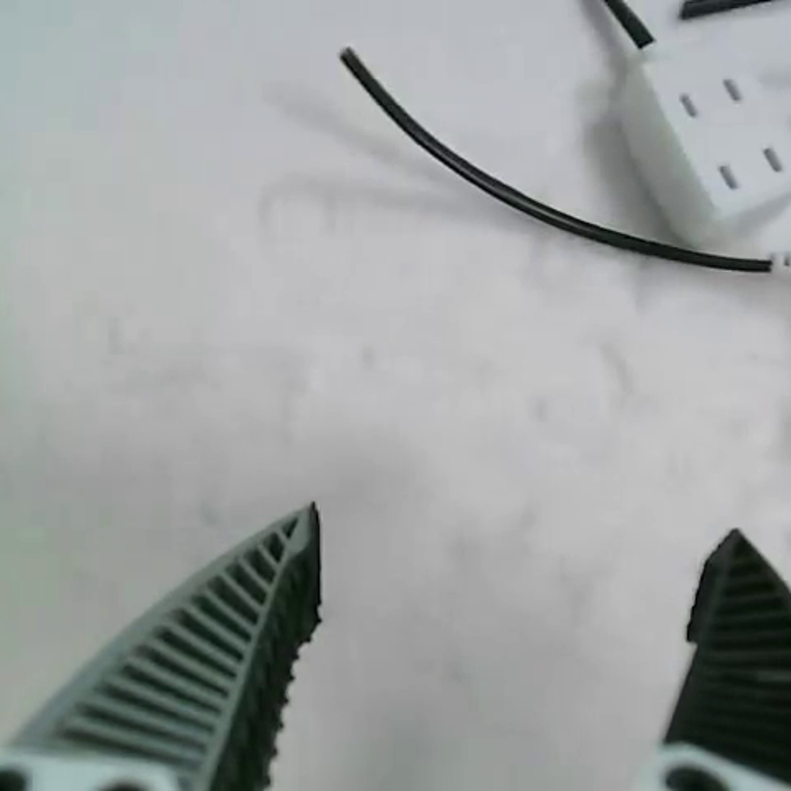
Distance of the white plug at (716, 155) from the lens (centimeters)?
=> 18.6 centimetres
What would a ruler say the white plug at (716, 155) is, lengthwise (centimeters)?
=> 5.4 centimetres
